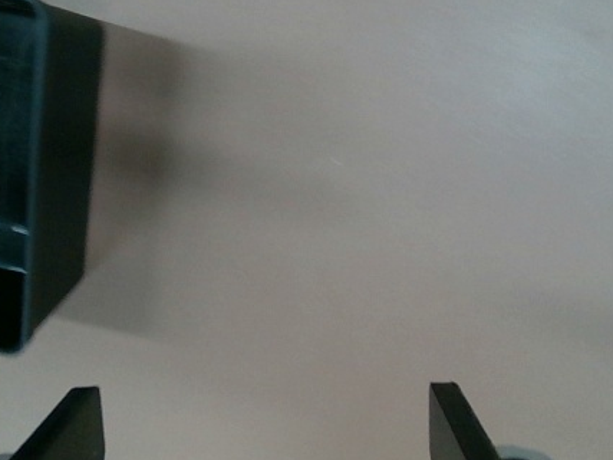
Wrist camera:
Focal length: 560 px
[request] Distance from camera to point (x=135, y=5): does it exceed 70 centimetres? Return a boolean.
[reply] False
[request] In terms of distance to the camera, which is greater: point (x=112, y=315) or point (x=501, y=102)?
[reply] Point (x=112, y=315)
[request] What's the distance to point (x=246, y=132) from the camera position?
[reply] 42.2 centimetres
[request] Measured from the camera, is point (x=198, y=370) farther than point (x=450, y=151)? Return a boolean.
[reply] True
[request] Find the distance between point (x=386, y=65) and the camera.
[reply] 39.7 centimetres
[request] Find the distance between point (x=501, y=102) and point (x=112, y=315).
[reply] 35.9 centimetres
